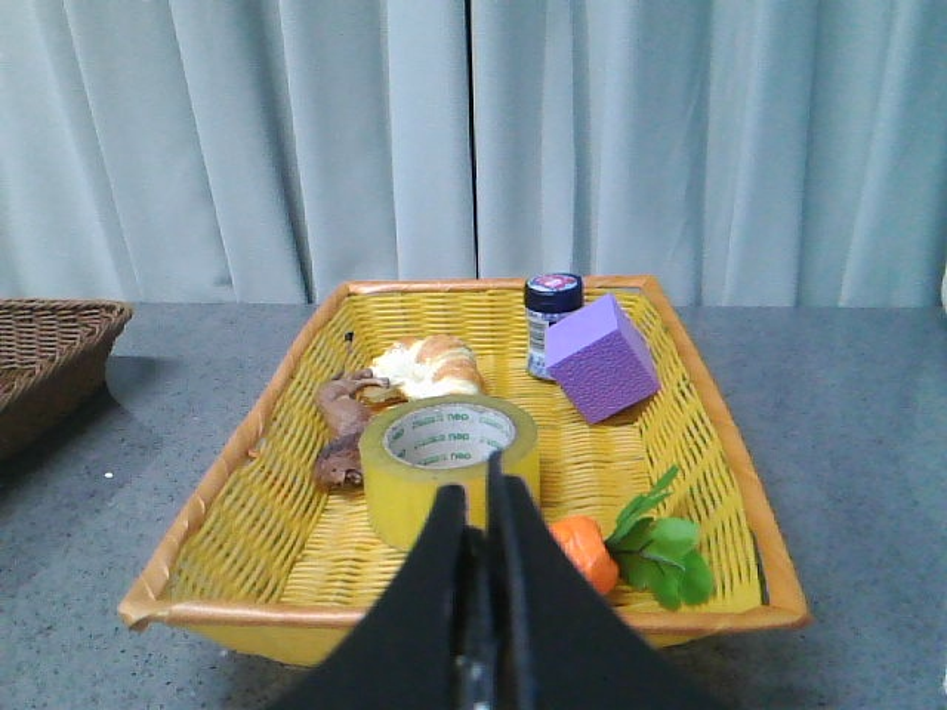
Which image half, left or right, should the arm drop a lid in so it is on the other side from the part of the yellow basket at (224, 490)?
Right.
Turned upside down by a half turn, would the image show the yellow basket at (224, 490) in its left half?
No.
